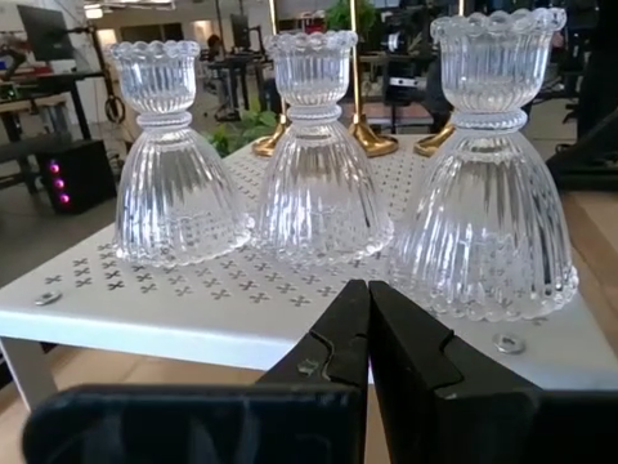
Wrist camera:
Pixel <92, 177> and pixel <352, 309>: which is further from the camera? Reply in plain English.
Between pixel <92, 177> and pixel <352, 309>, the object deeper in the scene is pixel <92, 177>.
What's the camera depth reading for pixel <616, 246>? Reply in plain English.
Pixel <616, 246> is at a depth of 43.8 centimeters.
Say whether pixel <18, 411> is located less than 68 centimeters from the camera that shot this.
Yes
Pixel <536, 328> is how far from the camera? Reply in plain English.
Looking through the camera, pixel <536, 328> is about 12.5 centimeters away.
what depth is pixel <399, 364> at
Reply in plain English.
From the viewpoint of this photo, pixel <399, 364> is 7.3 centimeters away.
